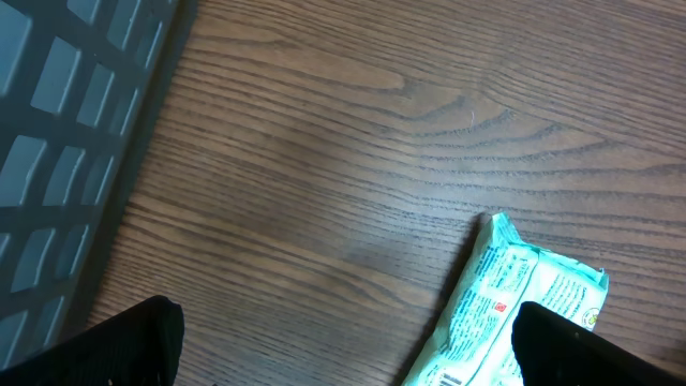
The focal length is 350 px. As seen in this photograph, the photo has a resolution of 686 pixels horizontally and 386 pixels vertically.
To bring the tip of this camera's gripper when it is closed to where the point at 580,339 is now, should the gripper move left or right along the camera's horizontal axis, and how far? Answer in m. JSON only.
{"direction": "right", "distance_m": 0.050}

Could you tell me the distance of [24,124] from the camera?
0.12 metres

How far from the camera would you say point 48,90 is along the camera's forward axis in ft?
0.41

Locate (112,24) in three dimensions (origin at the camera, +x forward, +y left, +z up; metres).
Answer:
(0.144, 0.097, 0.071)

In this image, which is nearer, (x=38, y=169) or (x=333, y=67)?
(x=38, y=169)

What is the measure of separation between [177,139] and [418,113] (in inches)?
6.04

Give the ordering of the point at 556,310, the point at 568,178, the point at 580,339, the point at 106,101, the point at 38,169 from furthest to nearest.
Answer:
1. the point at 568,178
2. the point at 556,310
3. the point at 106,101
4. the point at 38,169
5. the point at 580,339

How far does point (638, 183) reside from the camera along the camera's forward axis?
214mm

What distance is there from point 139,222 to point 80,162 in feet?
0.24

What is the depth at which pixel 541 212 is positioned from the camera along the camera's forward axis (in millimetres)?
214

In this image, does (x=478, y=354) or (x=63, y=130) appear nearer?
(x=63, y=130)

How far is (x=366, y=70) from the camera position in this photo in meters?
0.22

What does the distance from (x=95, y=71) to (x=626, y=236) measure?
11.64 inches

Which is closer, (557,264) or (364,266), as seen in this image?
(557,264)

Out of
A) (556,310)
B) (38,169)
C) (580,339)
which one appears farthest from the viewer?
(556,310)

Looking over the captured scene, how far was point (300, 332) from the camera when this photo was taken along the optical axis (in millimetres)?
212

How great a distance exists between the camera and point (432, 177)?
0.709 ft

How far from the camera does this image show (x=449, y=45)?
221 mm

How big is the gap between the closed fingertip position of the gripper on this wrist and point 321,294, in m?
0.12

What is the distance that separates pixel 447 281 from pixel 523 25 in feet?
0.56

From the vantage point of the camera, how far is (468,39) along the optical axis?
22.1cm

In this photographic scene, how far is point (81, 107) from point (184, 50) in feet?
0.33

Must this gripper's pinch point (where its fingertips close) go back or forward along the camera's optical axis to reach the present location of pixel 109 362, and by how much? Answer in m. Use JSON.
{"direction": "back", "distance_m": 0.025}

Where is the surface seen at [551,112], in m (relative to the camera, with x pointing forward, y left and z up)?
(0.217, -0.130, 0.052)

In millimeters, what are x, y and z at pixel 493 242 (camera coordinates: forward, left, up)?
(188, -81, -26)

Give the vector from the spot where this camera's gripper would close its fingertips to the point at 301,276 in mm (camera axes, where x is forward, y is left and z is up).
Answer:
(118, 25, -16)

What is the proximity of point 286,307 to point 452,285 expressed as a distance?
0.335 ft
